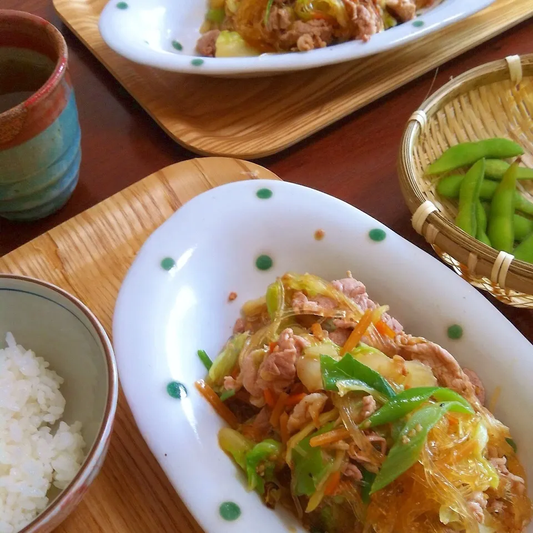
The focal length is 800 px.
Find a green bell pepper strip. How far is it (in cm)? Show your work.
Pixel: (411, 405)
Edge pixels: (359, 425), (456, 392)
Span in pixels = √((456 - 359)² + (425 - 392)²) = 102 px
Real span ≈ 4.3 cm
Depth = focal length × real span / span in pixels = 800 × 4.3 / 102 = 33.7 cm
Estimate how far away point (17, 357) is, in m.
0.375
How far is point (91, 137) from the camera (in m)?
0.529
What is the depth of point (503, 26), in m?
0.590
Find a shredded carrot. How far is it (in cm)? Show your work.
Pixel: (216, 403)
Edge pixels: (197, 381), (236, 428)
Span in pixels = √((236 - 197)² + (428 - 381)²) = 61 px
Real span ≈ 2.9 cm
Depth = focal length × real span / span in pixels = 800 × 2.9 / 61 = 38.0 cm
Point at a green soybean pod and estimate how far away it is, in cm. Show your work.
Pixel: (473, 154)
Edge pixels: (427, 168), (519, 145)
Span in pixels = √((519 - 427)² + (168 - 145)²) = 95 px
Real span ≈ 6.0 cm
Depth = focal length × real span / span in pixels = 800 × 6.0 / 95 = 50.5 cm
